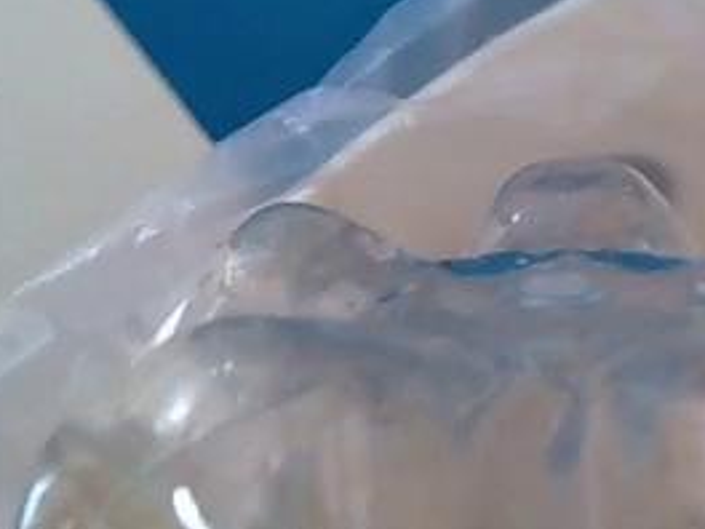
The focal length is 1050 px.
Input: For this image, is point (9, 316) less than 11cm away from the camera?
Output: Nope.
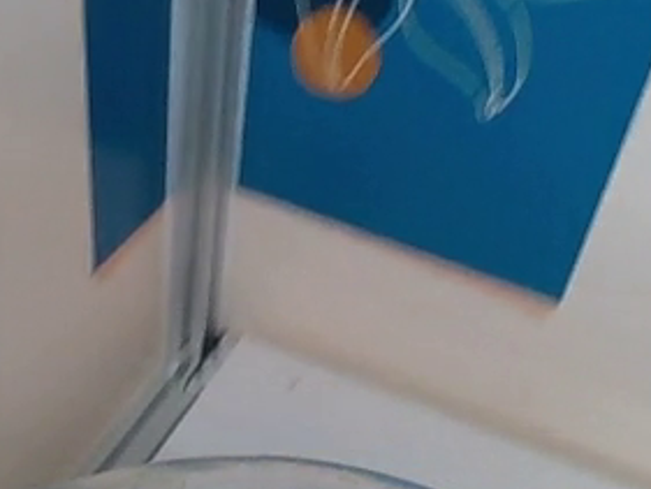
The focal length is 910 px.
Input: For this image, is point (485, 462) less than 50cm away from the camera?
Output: Nope.
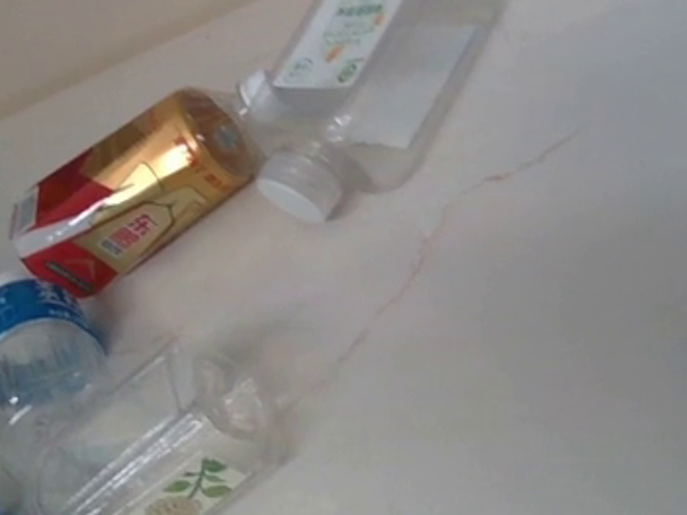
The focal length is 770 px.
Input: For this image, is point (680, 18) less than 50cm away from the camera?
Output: Yep.
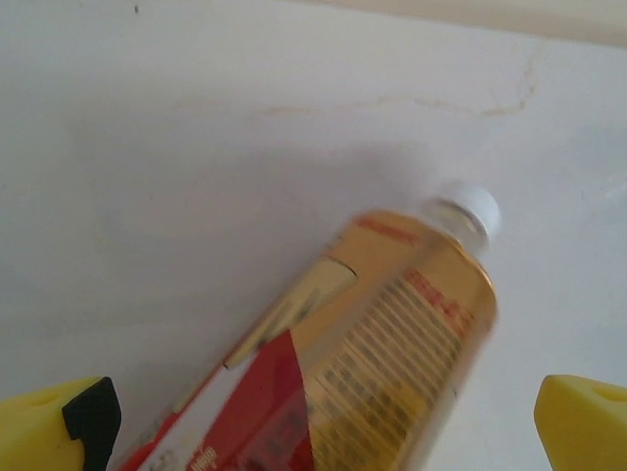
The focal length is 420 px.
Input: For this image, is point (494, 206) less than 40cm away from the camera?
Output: Yep.
